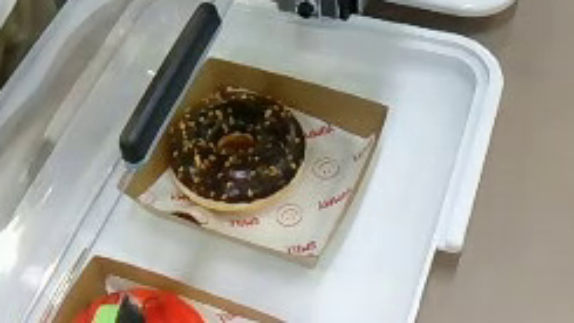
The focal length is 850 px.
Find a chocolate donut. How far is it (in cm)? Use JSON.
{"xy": [237, 146], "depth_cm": 56.4}
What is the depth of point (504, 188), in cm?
56.8
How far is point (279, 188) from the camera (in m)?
0.546
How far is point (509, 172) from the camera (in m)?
0.577
